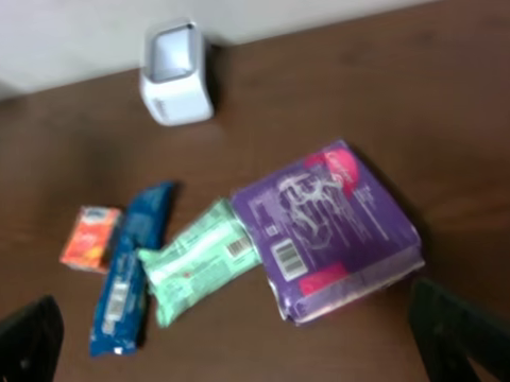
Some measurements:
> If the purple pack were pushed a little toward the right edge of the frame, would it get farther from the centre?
yes
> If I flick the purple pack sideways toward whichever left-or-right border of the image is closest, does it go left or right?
right
